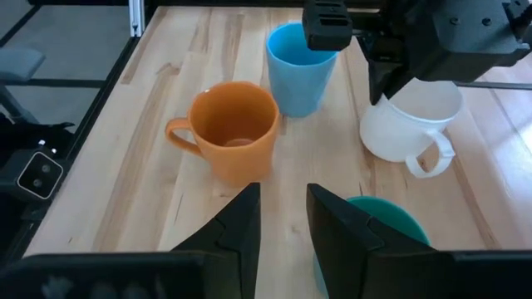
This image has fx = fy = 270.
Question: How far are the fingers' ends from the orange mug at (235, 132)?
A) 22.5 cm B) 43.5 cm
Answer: A) 22.5 cm

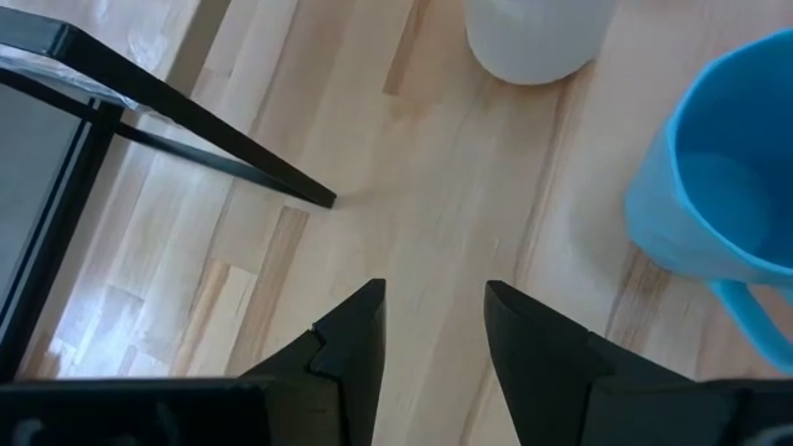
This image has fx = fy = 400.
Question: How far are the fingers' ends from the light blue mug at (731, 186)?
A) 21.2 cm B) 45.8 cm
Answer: A) 21.2 cm

